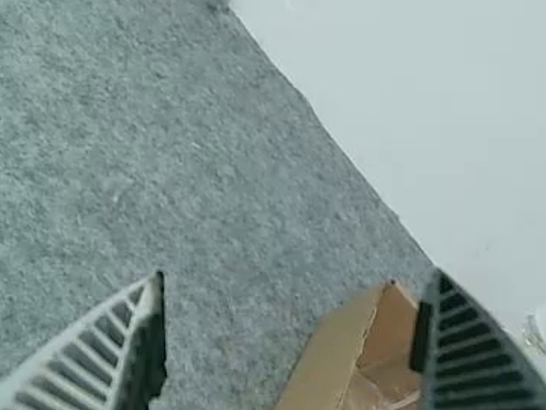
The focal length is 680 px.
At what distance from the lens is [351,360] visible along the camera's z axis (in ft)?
0.951

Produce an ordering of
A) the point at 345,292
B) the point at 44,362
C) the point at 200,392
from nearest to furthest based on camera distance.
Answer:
the point at 44,362, the point at 200,392, the point at 345,292

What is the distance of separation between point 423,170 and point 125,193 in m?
0.248

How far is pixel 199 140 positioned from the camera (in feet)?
1.243

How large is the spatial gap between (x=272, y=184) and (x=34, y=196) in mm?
167

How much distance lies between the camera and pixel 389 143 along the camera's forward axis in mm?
489

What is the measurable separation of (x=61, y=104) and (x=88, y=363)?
23.1 centimetres

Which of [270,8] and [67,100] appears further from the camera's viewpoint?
[270,8]

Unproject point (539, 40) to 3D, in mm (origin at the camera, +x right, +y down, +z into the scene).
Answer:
(163, -101, 430)

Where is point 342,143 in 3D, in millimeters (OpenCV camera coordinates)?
(50, -45, 502)

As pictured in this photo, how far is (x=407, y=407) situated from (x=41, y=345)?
19.8 cm

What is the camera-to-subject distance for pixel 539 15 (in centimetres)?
42.5

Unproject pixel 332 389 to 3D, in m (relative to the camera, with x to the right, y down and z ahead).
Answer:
(0.024, 0.075, 0.279)

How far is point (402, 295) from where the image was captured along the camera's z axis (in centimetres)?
33.7

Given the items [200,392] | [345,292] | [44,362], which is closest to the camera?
[44,362]

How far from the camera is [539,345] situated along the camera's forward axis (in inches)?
11.61

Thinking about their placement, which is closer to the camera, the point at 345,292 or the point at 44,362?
the point at 44,362

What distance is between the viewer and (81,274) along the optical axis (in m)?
0.268

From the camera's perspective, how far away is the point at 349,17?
46.7cm

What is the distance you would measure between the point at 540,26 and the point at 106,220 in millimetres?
294

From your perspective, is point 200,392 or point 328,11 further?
point 328,11

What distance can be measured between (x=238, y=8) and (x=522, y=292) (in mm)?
286

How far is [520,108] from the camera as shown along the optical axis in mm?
448
